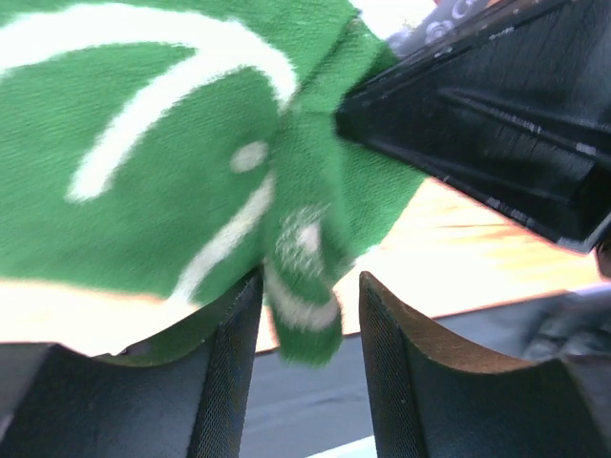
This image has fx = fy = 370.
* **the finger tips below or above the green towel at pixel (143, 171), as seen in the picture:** below
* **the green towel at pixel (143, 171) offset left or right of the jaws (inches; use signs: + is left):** 2
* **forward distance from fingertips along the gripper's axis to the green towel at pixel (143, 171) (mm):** 9
